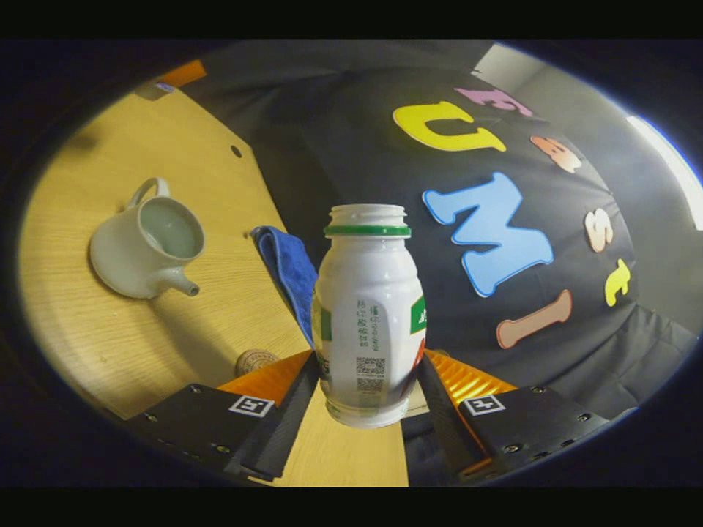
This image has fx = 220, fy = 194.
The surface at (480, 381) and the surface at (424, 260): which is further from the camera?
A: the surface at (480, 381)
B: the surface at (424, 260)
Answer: B
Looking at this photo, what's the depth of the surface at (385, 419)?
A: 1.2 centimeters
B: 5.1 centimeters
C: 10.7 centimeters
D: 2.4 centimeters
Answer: C
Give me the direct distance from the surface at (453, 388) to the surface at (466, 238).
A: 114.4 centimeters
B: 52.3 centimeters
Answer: B
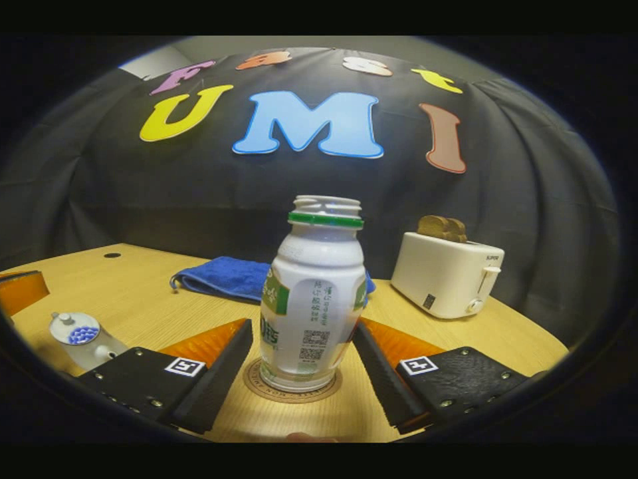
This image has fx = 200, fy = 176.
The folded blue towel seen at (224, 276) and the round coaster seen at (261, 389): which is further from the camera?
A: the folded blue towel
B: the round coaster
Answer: A
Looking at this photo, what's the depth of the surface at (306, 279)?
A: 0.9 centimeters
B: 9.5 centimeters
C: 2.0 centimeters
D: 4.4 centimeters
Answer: B
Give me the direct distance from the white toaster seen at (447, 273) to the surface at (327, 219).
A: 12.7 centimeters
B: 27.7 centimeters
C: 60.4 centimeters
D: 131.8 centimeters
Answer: B
